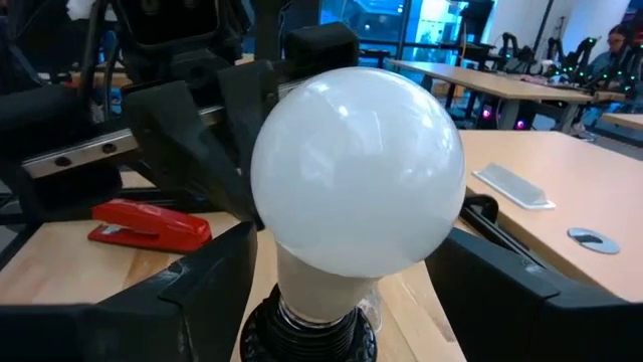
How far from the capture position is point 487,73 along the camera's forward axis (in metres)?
3.36

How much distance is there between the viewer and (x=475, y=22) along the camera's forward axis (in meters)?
3.77

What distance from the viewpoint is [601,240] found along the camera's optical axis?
58.2cm

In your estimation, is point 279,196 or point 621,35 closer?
point 279,196

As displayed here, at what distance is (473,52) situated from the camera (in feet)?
11.99

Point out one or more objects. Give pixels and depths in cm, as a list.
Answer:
- black socket [306,332]: 11.4 cm

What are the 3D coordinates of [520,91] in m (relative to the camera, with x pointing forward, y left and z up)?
(2.432, -1.500, 0.647)

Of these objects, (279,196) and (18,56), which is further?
(18,56)

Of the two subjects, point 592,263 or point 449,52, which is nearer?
point 592,263

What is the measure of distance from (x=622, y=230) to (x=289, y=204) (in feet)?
2.62

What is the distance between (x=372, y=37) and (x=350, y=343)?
188.55 inches

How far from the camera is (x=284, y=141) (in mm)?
89

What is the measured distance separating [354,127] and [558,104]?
367.9 cm

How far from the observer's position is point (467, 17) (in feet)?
12.26

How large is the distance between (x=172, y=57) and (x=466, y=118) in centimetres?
388.3

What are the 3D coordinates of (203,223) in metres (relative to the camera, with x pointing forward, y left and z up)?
(0.485, 0.173, -0.068)

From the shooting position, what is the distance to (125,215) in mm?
467

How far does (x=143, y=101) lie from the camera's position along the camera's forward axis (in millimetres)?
141
